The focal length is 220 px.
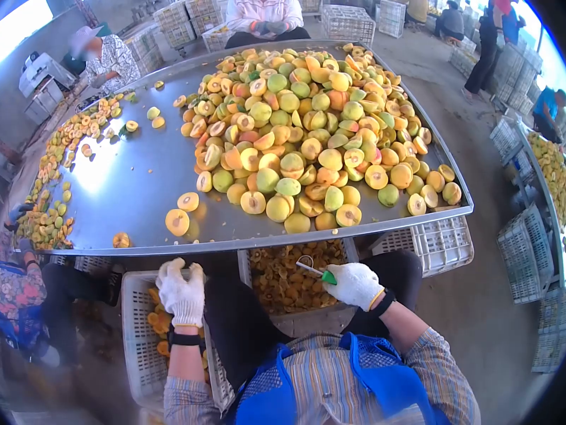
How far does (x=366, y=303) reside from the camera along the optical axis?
0.37 m

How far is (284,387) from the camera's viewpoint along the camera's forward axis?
23.0 centimetres

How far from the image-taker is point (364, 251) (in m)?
0.93

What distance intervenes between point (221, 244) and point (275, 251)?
0.29m

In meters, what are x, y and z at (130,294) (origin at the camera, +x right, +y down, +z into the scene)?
(-0.560, 0.311, 0.617)

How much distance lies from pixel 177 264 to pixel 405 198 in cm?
62.6

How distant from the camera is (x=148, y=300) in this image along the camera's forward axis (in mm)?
722

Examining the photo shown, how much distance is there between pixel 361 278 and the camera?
0.40 metres

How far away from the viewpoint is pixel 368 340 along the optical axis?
1.311 feet

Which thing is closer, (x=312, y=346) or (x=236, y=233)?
(x=312, y=346)

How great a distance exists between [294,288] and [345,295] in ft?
0.90

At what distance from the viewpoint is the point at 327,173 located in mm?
545

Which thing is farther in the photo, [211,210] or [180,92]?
[180,92]

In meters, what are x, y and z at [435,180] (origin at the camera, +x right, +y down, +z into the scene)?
(0.473, -0.096, 0.541)

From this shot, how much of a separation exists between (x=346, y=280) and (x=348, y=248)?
0.27 metres

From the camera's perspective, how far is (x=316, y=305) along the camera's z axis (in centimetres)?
63.7

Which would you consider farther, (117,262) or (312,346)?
(117,262)

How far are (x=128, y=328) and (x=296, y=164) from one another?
0.79 metres

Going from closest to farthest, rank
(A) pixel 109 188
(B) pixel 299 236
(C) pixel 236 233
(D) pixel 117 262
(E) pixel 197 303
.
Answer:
(E) pixel 197 303
(B) pixel 299 236
(C) pixel 236 233
(A) pixel 109 188
(D) pixel 117 262

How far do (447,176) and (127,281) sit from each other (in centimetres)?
117.6

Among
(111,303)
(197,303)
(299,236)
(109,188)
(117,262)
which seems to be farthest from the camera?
(117,262)

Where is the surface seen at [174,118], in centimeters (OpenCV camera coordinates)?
(-43.9, -39.0, 75.4)

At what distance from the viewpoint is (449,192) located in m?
0.52
